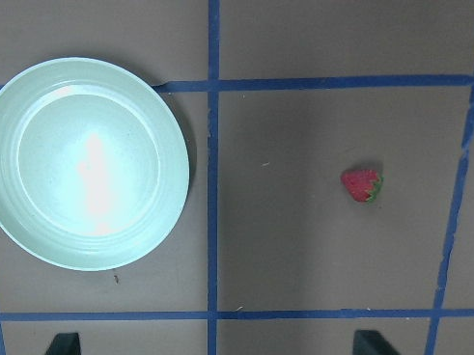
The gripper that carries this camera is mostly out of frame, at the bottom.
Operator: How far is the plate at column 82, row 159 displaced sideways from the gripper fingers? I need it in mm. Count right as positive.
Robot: -114
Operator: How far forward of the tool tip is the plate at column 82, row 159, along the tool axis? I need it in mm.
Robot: 285
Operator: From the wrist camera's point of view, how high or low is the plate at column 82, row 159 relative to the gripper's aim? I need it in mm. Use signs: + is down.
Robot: -48
